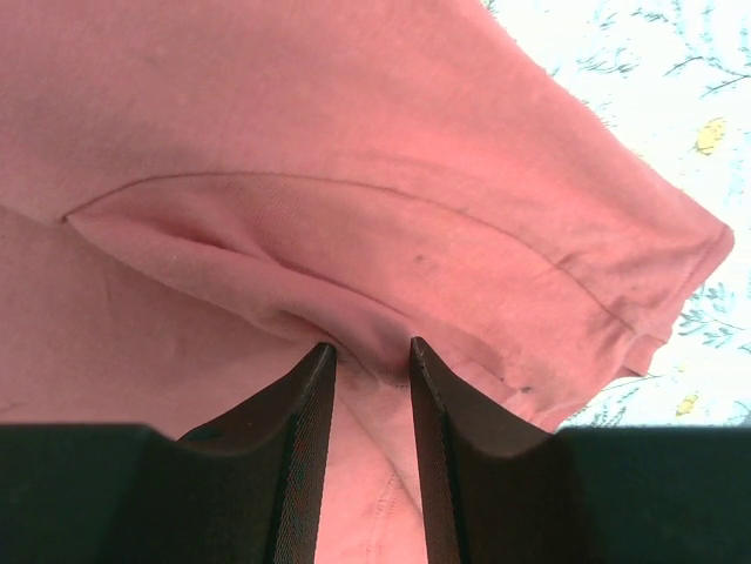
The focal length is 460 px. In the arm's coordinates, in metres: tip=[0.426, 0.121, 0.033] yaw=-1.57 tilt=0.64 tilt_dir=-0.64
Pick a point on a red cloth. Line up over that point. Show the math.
Red cloth: pixel (243, 182)
Spot straight below the gripper: (359, 333)
Error right in the picture ≈ -0.034 m
Error up in the picture ≈ 0.053 m
Picture right, in the arm's axes = (cos(yaw), sin(yaw)) = (cos(-1.57), sin(-1.57)) = (0.001, -1.000)
Picture up, in the arm's axes = (-sin(yaw), cos(yaw)) = (1.000, 0.001)
Move = error right * picture right + error up * picture up = -0.034 * (0.001, -1.000) + 0.053 * (1.000, 0.001) = (0.053, 0.034) m
Goal = tip + move = (0.426, 0.121) + (0.053, 0.034) = (0.479, 0.155) m
Distance to move = sqrt(0.053^2 + 0.034^2) = 0.063 m
Lined up before the move (within 0.02 m)? 0.063 >= 0.02, so no
